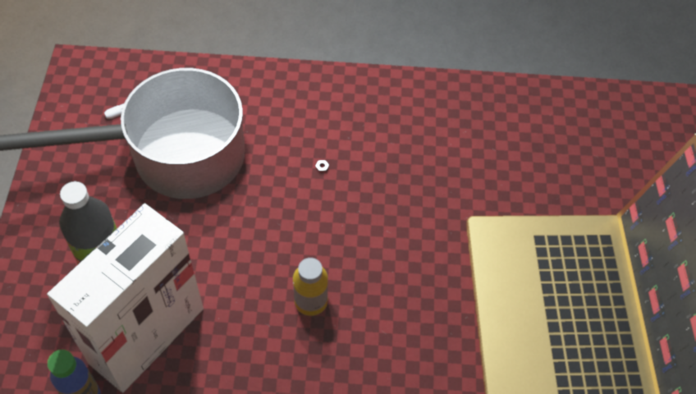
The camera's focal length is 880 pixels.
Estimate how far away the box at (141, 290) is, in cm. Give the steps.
Physical span ≈ 18.1 cm
Edge pixels: (79, 348), (187, 248)
Apparent span = √((187 - 79)² + (348 - 248)²) = 147 px
Depth = focal length · physical span / apparent span = 880 · 18.1 / 147 = 108.4 cm
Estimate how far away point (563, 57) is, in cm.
266.6
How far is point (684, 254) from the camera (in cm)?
111.1
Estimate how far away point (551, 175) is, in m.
1.330
